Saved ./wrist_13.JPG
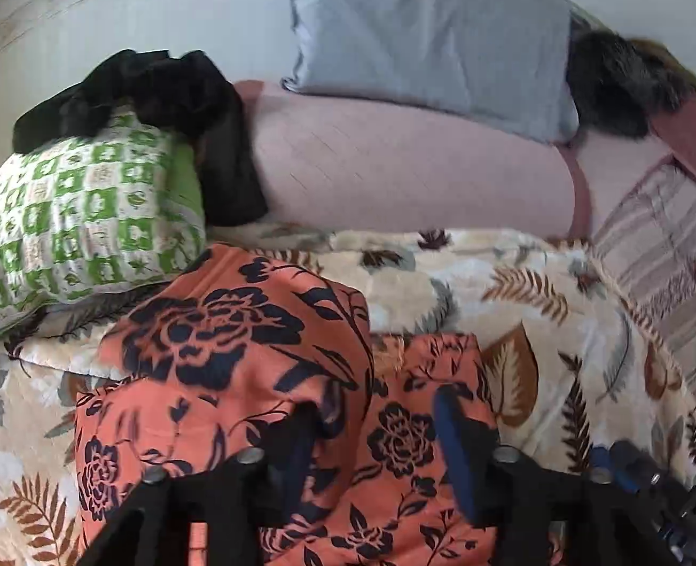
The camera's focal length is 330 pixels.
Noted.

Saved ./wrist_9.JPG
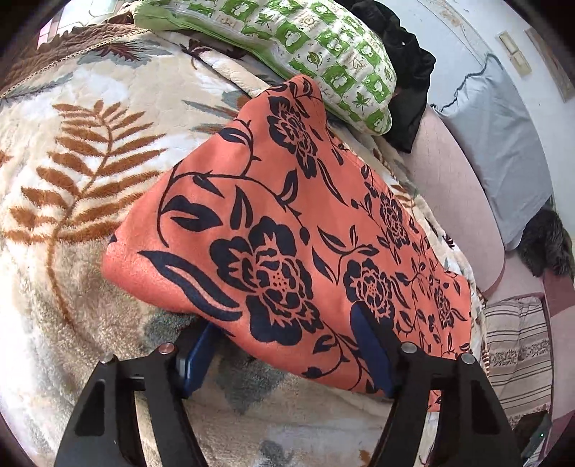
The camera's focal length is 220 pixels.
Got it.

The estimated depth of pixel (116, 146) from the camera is 0.114 m.
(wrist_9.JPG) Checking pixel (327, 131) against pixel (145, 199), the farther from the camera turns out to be pixel (327, 131).
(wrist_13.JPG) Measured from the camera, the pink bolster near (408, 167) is 0.495 m away.
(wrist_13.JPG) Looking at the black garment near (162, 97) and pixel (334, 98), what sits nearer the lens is the black garment near (162, 97).
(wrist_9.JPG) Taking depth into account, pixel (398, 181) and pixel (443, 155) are 0.153 m apart.
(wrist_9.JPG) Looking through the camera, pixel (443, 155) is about 0.394 m away.
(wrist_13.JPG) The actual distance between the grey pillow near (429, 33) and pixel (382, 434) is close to 0.631 m.
